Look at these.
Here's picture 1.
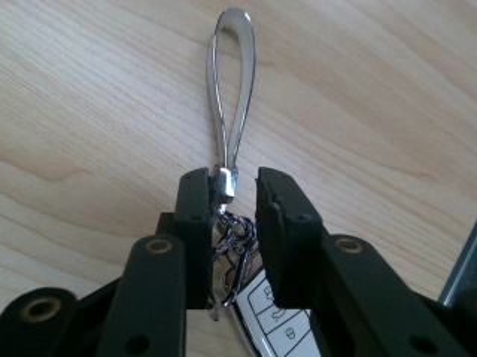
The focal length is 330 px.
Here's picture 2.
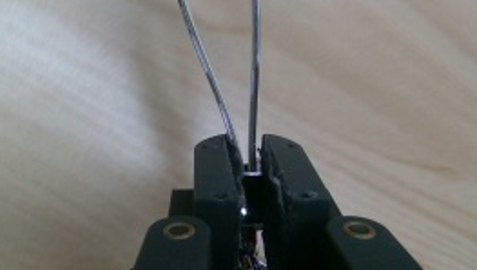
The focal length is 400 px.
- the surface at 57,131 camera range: 0.122 metres.
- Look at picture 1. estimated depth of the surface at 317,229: 0.078 metres.
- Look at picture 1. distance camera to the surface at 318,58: 0.177 metres.
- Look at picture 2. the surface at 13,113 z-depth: 0.118 metres.
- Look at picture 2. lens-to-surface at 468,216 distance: 0.177 metres.
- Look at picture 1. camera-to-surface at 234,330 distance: 0.161 metres.
